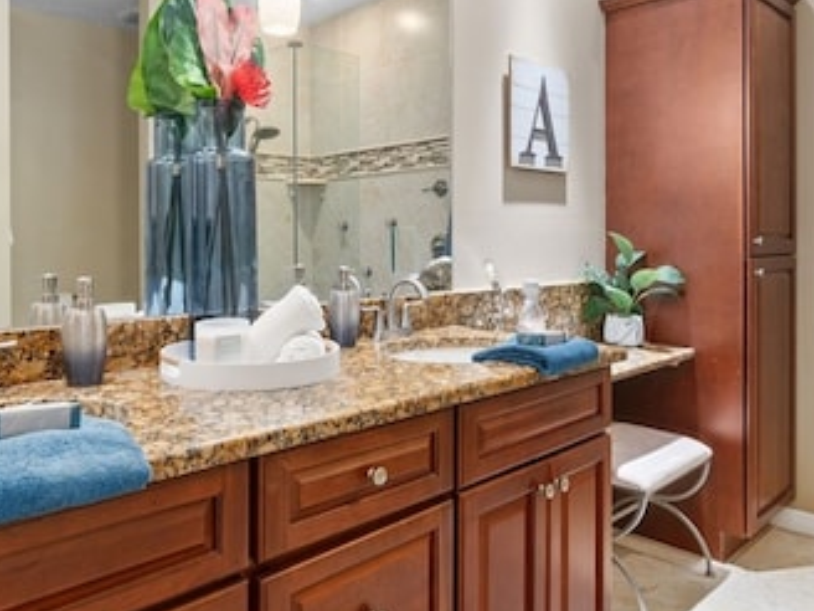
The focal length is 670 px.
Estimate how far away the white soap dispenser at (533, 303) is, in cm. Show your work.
Endpoints: (531, 279), (531, 334)
Physical span ≈ 18.3 cm
Apparent span = 334 − 279 = 55 px
Distance = focal length × physical span / apparent span = 670 × 18.3 / 55 = 222.9 cm
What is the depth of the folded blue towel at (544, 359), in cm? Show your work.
Endpoints: (473, 360), (600, 353)
Physical span ≈ 28.4 cm
Apparent span = √((600 − 473)² + (360 − 353)²) = 127 px
Distance = focal length × physical span / apparent span = 670 × 28.4 / 127 = 149.8 cm
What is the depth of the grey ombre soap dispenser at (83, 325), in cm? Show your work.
Endpoints: (84, 275), (84, 388)
Physical span ≈ 21.2 cm
Apparent span = 388 − 275 = 113 px
Distance = focal length × physical span / apparent span = 670 × 21.2 / 113 = 125.7 cm
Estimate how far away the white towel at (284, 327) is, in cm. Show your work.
Endpoints: (244, 349), (322, 308)
Physical span ≈ 18.1 cm
Apparent span = √((322 − 244)² + (349 − 308)²) = 88 px
Distance = focal length × physical span / apparent span = 670 × 18.1 / 88 = 137.8 cm
